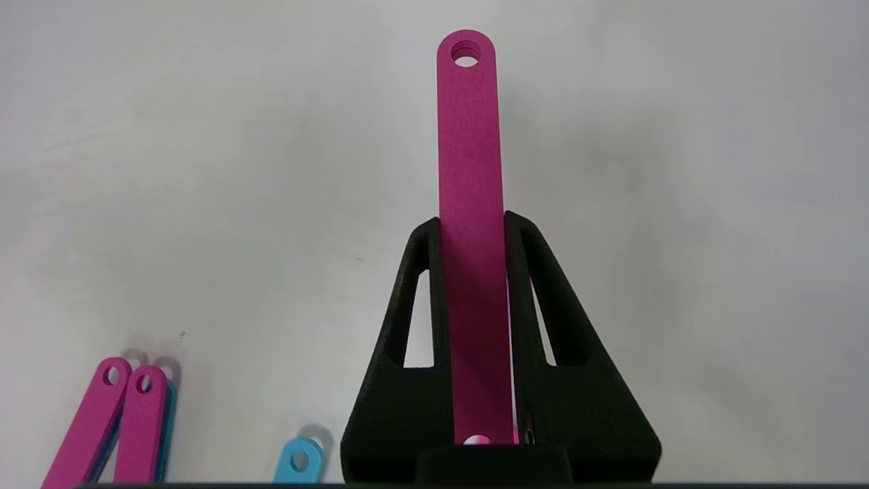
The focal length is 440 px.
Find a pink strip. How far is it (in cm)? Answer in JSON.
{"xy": [98, 413], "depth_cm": 22.3}
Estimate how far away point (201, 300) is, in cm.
23.8
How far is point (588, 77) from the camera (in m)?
0.227
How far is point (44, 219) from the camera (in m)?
0.262
